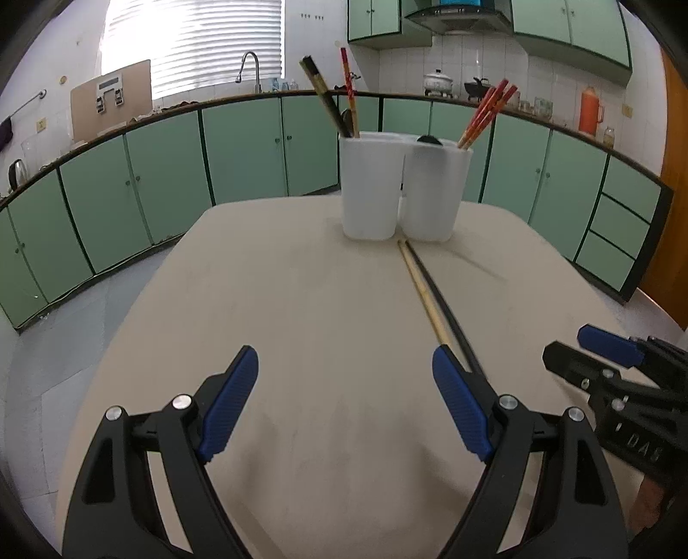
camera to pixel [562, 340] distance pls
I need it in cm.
18 centimetres or so.
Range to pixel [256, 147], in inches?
Around 53 inches.
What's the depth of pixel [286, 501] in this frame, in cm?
About 10 centimetres.
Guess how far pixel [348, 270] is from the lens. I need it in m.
0.27 metres from the camera.
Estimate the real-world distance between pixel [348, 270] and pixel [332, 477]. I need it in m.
It's about 0.19 metres.
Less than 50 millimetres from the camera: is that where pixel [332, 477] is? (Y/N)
N
